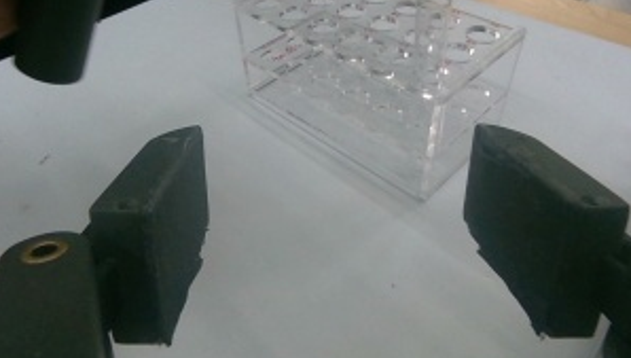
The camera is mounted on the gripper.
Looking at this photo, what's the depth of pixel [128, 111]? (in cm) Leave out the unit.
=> 32.8
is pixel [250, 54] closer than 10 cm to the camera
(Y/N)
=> N
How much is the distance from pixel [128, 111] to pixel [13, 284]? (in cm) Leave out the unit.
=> 29.1
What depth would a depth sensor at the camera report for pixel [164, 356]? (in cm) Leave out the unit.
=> 20.4
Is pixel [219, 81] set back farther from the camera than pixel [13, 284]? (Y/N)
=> Y
